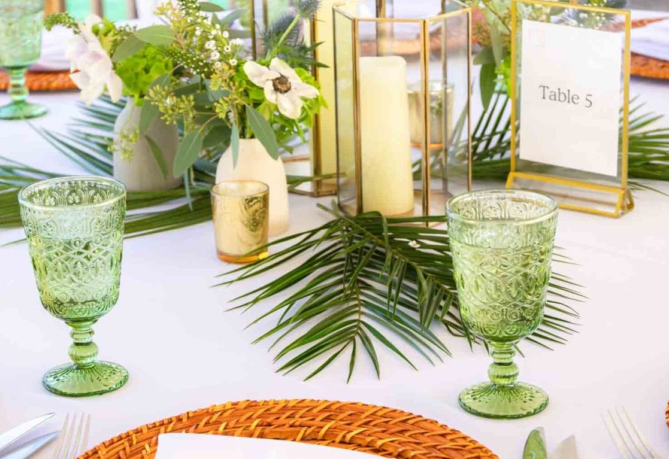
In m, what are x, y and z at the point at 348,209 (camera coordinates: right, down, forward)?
(0.02, -0.02, 1.51)

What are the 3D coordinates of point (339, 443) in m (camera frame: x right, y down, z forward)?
(0.00, 0.16, 0.99)

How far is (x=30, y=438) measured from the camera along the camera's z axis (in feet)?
3.38

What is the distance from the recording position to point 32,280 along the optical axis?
4.48 ft

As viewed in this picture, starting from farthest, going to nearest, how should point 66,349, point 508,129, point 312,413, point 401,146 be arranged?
point 508,129 > point 401,146 > point 66,349 > point 312,413

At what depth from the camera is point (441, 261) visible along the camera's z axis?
131cm

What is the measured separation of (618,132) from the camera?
1.49m

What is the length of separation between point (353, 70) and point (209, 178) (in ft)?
1.01

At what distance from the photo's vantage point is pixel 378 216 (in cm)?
142

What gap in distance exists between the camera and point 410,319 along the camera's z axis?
1.23m

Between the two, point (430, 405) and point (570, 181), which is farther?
point (570, 181)

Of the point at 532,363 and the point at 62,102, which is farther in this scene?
the point at 62,102

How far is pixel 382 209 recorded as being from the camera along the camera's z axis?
1.47 m

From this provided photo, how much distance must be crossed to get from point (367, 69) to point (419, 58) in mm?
60

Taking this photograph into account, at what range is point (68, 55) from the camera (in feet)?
4.83

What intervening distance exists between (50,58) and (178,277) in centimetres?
85

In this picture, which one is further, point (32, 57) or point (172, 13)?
point (32, 57)

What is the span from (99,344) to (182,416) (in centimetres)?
22

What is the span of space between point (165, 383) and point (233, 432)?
0.49 ft

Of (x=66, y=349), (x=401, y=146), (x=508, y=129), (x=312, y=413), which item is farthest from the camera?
(x=508, y=129)

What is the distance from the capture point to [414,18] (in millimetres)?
1386

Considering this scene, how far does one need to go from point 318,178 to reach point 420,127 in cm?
18

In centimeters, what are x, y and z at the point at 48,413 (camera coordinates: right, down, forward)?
(-23, 15, 107)
